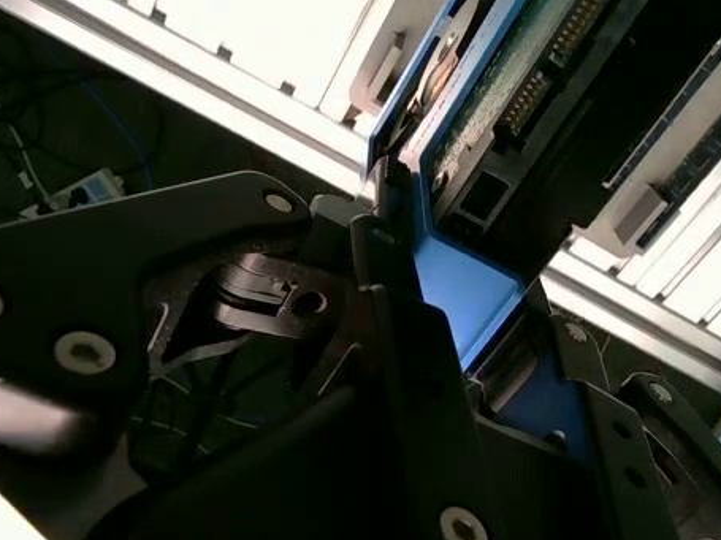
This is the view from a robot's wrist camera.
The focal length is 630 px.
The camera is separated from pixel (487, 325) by 5.1 inches.
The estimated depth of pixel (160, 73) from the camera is 14.6 inches.
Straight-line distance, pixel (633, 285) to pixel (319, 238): 13.9 inches.
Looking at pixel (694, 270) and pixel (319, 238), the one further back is pixel (694, 270).
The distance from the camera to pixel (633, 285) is 16.2 inches.
